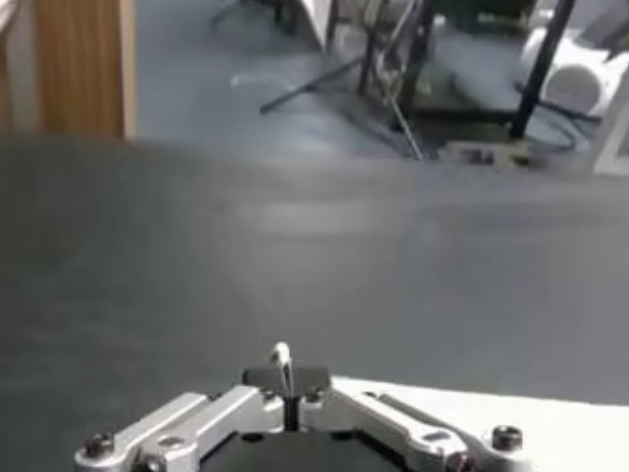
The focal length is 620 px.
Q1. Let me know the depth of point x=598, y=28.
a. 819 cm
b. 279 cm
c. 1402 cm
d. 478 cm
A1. b

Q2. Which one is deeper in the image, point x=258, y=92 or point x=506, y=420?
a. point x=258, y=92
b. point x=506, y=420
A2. a

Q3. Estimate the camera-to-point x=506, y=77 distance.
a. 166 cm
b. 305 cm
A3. b

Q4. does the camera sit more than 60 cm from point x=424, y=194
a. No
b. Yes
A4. a

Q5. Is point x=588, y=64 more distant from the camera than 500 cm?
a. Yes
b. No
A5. b

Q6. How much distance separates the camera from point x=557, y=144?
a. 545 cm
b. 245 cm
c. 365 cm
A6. b

